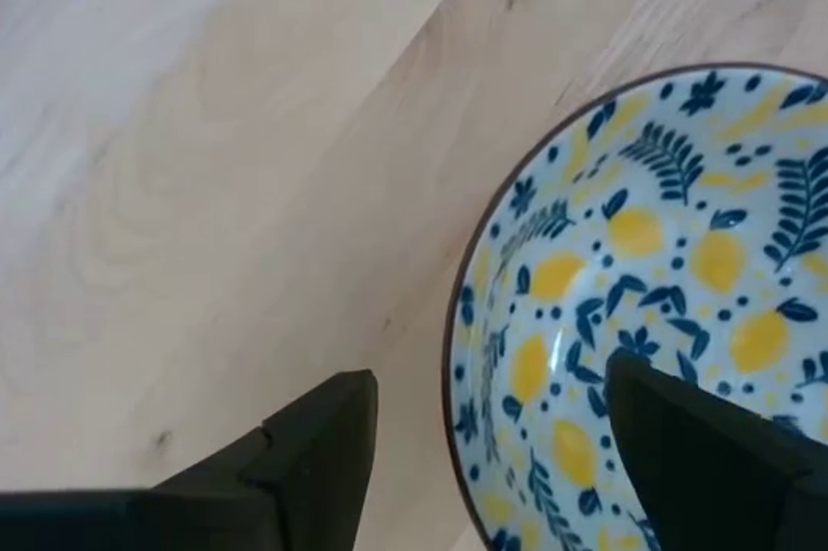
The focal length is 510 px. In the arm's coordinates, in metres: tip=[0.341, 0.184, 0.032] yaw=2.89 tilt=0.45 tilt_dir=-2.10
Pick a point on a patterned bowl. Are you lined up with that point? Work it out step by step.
Patterned bowl: pixel (705, 235)
Going straight down, the gripper lands at: (486, 375)
Error right in the picture ≈ 0.065 m
Error up in the picture ≈ 0.034 m
Picture right, in the arm's axes = (cos(yaw), sin(yaw)) = (cos(2.89), sin(2.89)) = (-0.969, 0.249)
Picture up, in the arm's axes = (-sin(yaw), cos(yaw)) = (-0.249, -0.969)
Move = error right × picture right + error up × picture up = 0.065 × (-0.969, 0.249) + 0.034 × (-0.249, -0.969) = (-0.071, -0.017) m
Goal = tip + move = (0.341, 0.184) + (-0.071, -0.017) = (0.270, 0.167) m
Distance to move = √((-0.071)² + (-0.017)²) = 0.073 m
Lined up (within 0.02 m)? 0.073 ≥ 0.02, so no
